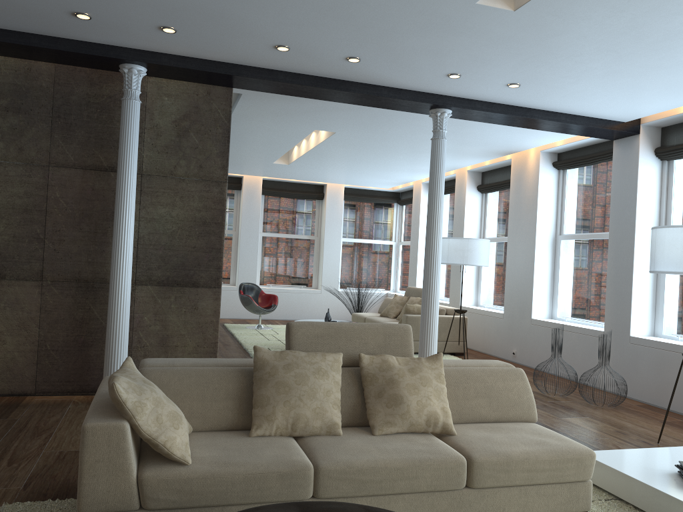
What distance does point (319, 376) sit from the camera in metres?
3.20

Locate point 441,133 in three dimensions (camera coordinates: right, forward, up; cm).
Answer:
(101, 595, 123)

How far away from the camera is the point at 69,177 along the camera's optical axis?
520 centimetres

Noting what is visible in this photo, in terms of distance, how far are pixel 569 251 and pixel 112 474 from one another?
22.8 feet

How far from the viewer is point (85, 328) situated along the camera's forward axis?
5.25m

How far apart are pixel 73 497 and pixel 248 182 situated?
32.0 ft

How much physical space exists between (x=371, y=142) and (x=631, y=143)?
10.7ft

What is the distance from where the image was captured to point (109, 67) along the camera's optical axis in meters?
5.15

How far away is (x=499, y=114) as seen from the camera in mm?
5997

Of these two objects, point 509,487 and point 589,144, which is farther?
point 589,144

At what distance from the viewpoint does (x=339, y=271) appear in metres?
13.0

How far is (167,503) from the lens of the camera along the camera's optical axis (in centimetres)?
251

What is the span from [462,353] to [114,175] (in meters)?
5.72

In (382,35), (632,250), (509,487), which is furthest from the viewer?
(632,250)

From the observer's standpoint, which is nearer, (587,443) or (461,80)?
(587,443)

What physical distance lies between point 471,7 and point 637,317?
4.27 m

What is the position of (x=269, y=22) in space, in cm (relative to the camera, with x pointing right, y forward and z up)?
(-51, 424, 168)

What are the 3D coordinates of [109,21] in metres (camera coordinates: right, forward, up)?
(-1.73, 4.39, 1.74)

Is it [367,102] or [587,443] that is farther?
[367,102]

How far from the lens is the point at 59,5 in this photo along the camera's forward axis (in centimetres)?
414

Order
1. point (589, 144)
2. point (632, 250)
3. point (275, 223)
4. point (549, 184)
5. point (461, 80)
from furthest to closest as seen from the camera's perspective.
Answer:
point (275, 223), point (549, 184), point (589, 144), point (632, 250), point (461, 80)

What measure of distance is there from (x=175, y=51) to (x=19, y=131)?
60.1 inches

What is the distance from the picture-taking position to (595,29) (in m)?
4.05
